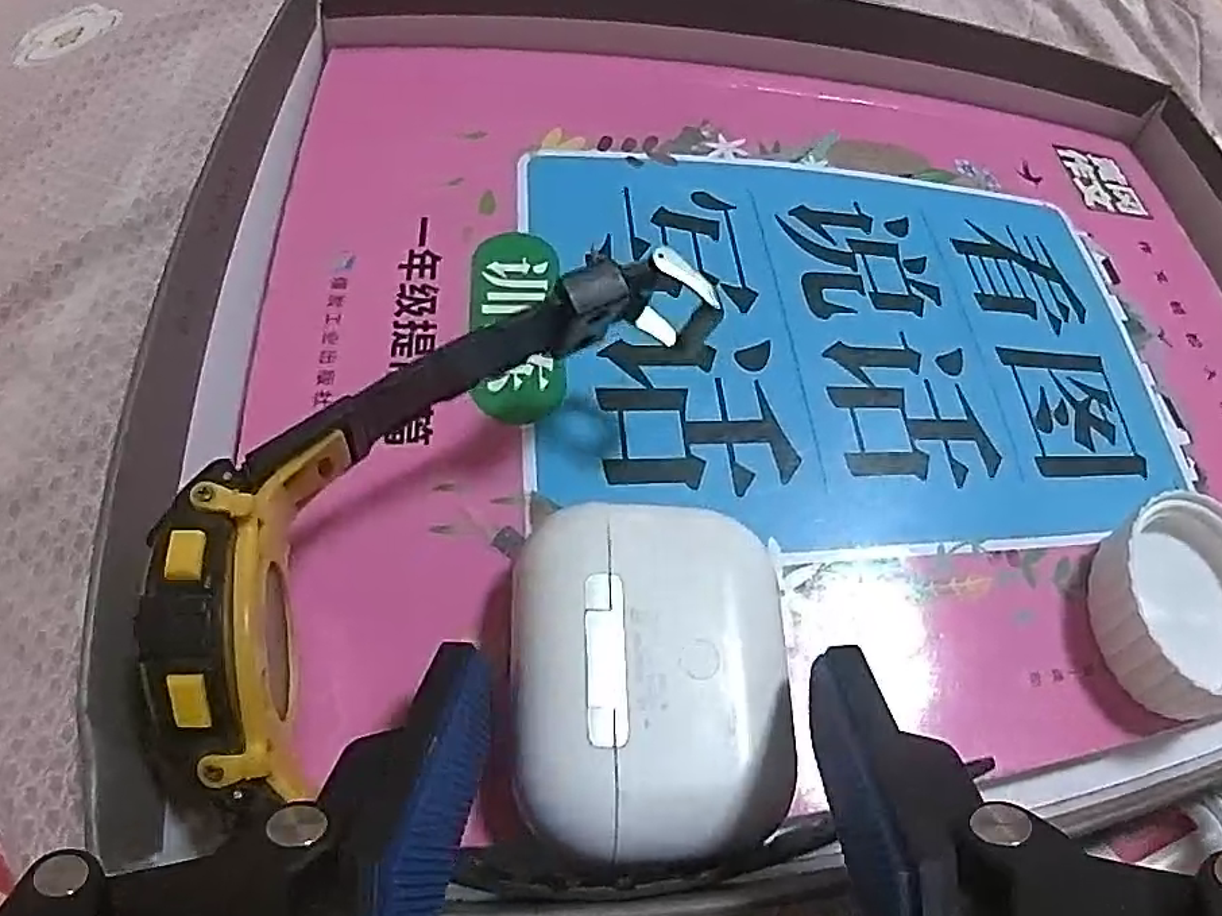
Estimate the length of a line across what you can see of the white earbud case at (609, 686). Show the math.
Actual span ≈ 4.1 cm
Edges: (513, 691), (788, 678)
Apparent span = √((788 − 513)² + (691 − 678)²) = 275 px
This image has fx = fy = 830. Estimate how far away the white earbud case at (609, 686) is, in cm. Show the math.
Depth = focal length × actual span / apparent span = 830 × 4.1 / 275 = 12.4 cm
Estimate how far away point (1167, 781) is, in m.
0.118
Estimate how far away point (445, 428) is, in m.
0.157
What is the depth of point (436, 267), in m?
0.178
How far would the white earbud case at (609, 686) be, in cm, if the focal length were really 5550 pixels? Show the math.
Depth = focal length × actual span / apparent span = 5550 × 4.1 / 275 = 82.7 cm
